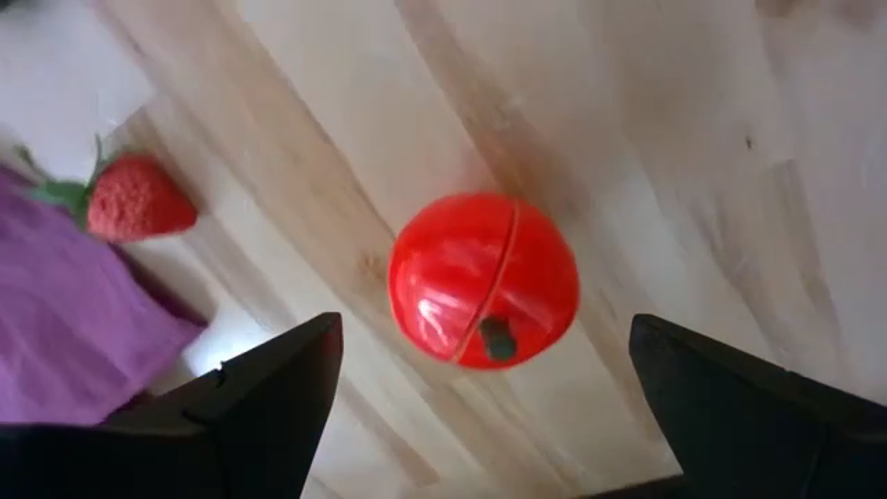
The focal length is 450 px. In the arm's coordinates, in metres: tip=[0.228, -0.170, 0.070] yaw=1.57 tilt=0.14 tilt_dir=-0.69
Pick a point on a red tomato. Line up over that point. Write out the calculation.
Red tomato: at (484, 279)
Going straight down, the gripper lands at: (490, 281)
Error right in the picture ≈ -0.001 m
Error up in the picture ≈ 0.000 m
Picture right, in the arm's axes = (cos(yaw), sin(yaw)) = (cos(1.57), sin(1.57)) = (0.001, 1.000)
Picture up, in the arm's axes = (-sin(yaw), cos(yaw)) = (-1.000, 0.001)
Move = error right × picture right + error up × picture up = -0.001 × (0.001, 1.000) + 0.000 × (-1.000, 0.001) = (0.000, -0.001) m
New position = tip + move = (0.228, -0.170) + (0.000, -0.001) = (0.228, -0.171) m
Length of the move = √(0.000² + (-0.001)²) = 0.001 m
Lined up before the move (within 0.02 m)? 0.001 < 0.02, so yes
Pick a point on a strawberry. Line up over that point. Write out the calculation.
Strawberry: at (140, 201)
Going straight down, the gripper lands at: (490, 281)
Error right in the picture ≈ -0.129 m
Error up in the picture ≈ 0.010 m
Picture right, in the arm's axes = (cos(yaw), sin(yaw)) = (cos(1.57), sin(1.57)) = (0.001, 1.000)
Picture up, in the arm's axes = (-sin(yaw), cos(yaw)) = (-1.000, 0.001)
Move = error right × picture right + error up × picture up = -0.129 × (0.001, 1.000) + 0.010 × (-1.000, 0.001) = (-0.010, -0.129) m
New position = tip + move = (0.228, -0.170) + (-0.010, -0.129) = (0.218, -0.299) m
Length of the move = √((-0.010)² + (-0.129)²) = 0.129 m
Lined up before the move (within 0.02 m)? 0.129 ≥ 0.02, so no
